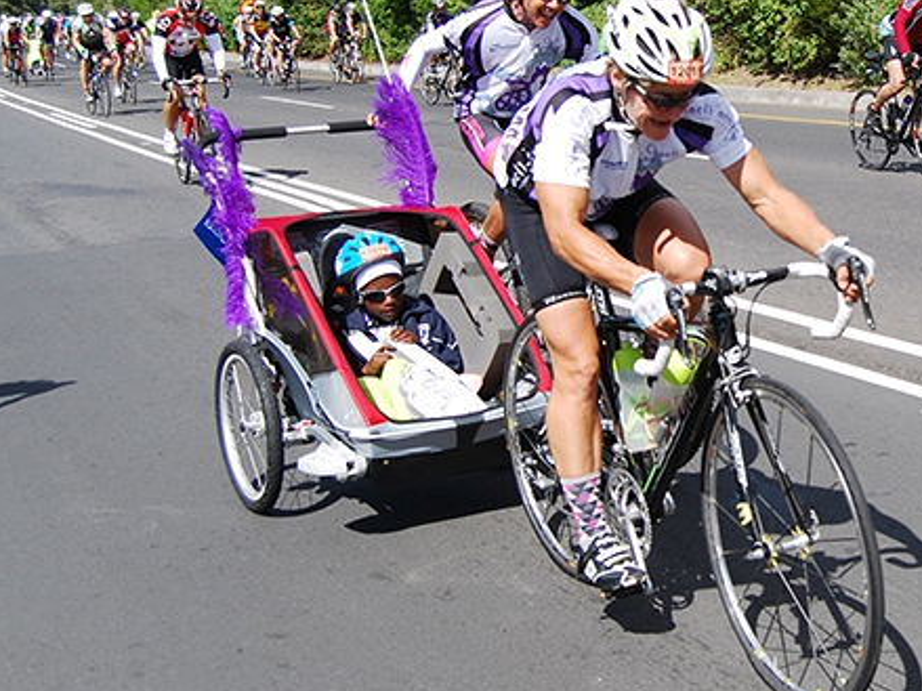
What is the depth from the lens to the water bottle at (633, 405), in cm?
438.7
